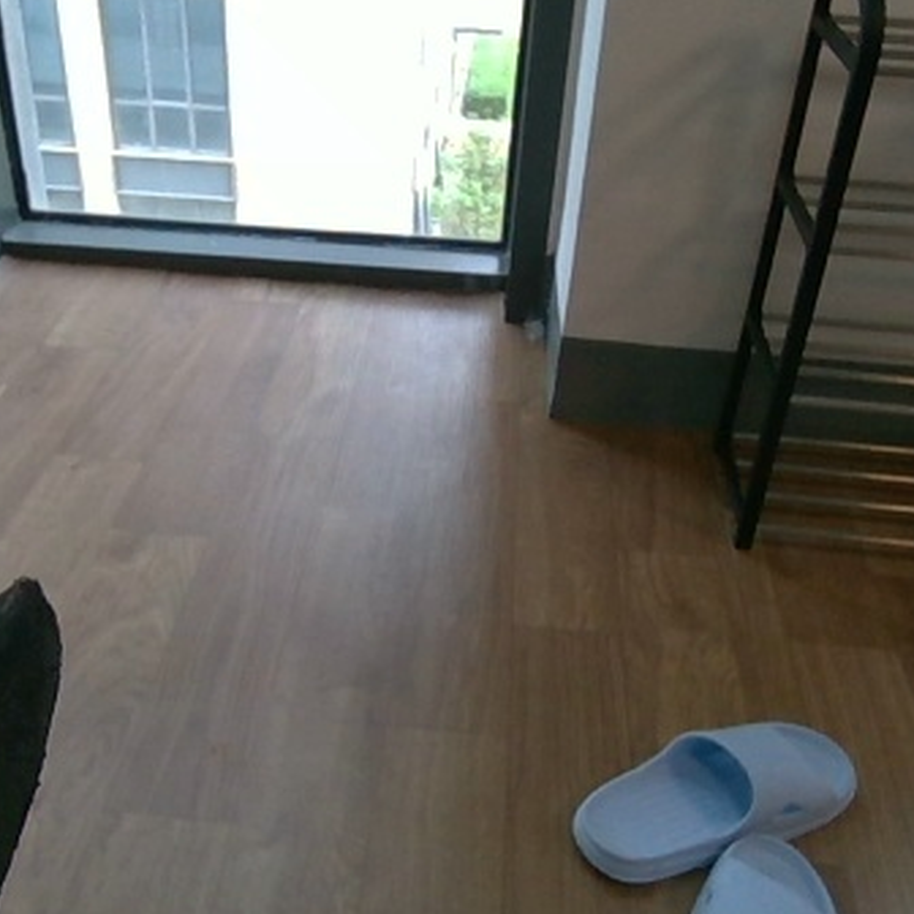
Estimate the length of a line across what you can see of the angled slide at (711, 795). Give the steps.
Physical span ≈ 7.8 cm
Edge pixels: (691, 732), (727, 843)
Span in pixels = √((727 - 691)² + (843 - 732)²) = 117 px
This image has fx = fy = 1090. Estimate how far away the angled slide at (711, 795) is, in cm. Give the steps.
Depth = focal length × physical span / span in pixels = 1090 × 7.8 / 117 = 72.7 cm
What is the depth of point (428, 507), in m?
1.041
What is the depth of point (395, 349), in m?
1.320
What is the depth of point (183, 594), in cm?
92.8
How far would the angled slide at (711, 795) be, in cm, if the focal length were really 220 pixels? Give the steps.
Depth = focal length × physical span / span in pixels = 220 × 7.8 / 117 = 14.7 cm
